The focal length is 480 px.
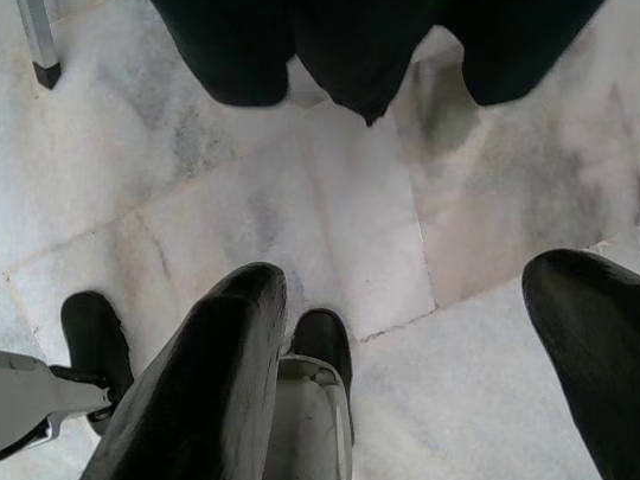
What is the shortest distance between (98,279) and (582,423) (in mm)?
651

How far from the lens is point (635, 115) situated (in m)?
0.60

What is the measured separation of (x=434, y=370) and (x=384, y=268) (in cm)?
15.0

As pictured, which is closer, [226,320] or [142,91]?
[226,320]

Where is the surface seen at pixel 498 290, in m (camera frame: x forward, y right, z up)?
(0.615, 0.233, -0.067)

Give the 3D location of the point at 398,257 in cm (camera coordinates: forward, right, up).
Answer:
(62.0, 10.3, -2.3)

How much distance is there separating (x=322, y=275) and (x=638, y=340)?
0.56 meters

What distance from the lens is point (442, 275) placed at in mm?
618

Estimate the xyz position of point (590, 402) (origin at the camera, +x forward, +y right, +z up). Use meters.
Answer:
(0.076, 0.045, -0.027)

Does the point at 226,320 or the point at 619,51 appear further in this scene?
the point at 619,51

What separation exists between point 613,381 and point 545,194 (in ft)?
1.98

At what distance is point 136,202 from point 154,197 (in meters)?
0.03

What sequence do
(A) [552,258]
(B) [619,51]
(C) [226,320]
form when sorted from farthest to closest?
1. (B) [619,51]
2. (A) [552,258]
3. (C) [226,320]

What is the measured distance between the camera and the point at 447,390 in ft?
2.04

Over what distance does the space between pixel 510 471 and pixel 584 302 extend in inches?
25.75

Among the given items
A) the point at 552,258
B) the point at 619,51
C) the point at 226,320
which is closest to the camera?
the point at 226,320

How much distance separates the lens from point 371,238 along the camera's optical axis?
0.62m

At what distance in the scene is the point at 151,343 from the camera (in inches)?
24.97

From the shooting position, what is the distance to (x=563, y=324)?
0.08 meters

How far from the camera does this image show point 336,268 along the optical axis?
2.044 ft

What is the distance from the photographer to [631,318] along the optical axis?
0.217 feet

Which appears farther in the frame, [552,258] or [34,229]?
[34,229]

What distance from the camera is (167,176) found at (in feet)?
2.06
